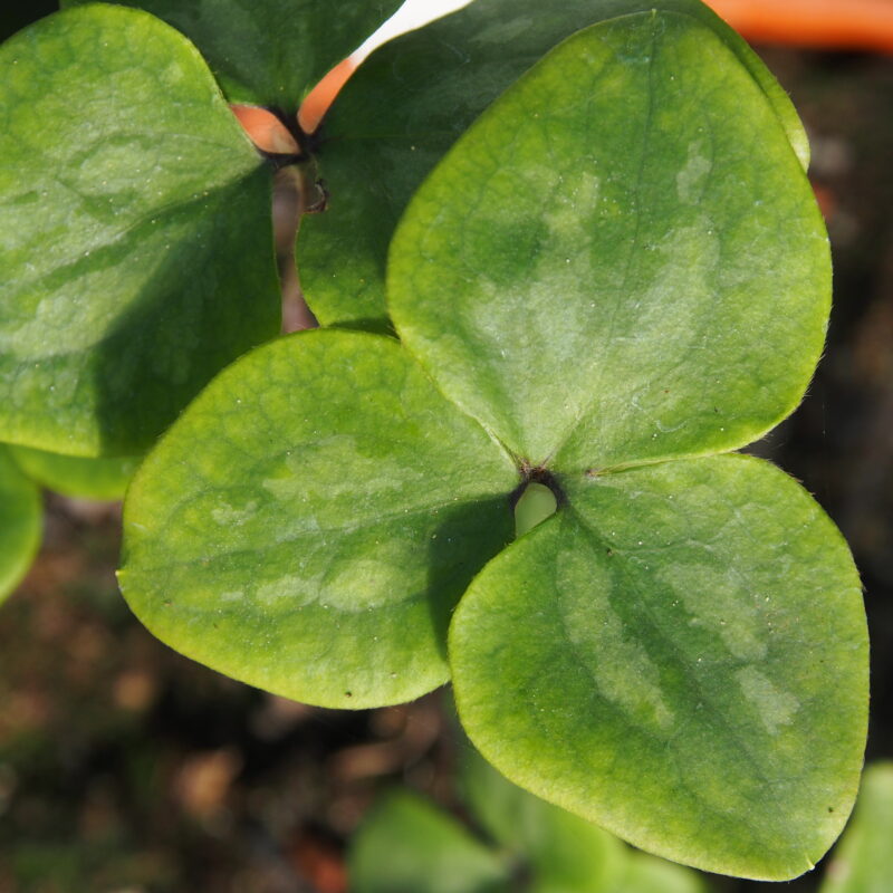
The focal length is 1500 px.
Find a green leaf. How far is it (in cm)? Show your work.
Pixel: (618, 255)
Opposite edges: (528, 462), (716, 37)
Size in pixels = sqrt((716 - 528)**2 + (462 - 37)**2) = 465 px
Actual size ~ 3.5 cm
Depth = focal length * actual size / size in pixels = 1500 * 3.5 / 465 = 11.3 cm
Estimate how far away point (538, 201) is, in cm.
11.2
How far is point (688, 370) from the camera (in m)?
0.12
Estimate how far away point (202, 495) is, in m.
0.12
